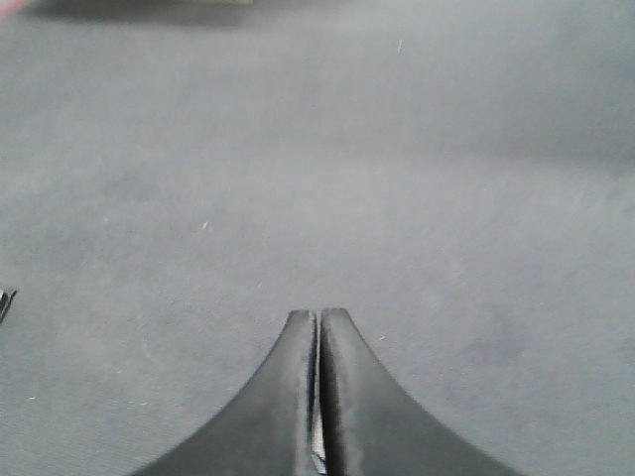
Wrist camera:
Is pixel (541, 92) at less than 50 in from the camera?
yes
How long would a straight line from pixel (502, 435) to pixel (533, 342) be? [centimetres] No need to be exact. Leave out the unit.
9
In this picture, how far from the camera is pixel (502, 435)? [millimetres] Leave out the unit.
366
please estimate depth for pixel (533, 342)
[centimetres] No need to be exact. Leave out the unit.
41
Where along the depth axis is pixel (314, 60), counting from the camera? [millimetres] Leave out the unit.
762
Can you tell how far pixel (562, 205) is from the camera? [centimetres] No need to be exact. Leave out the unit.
51
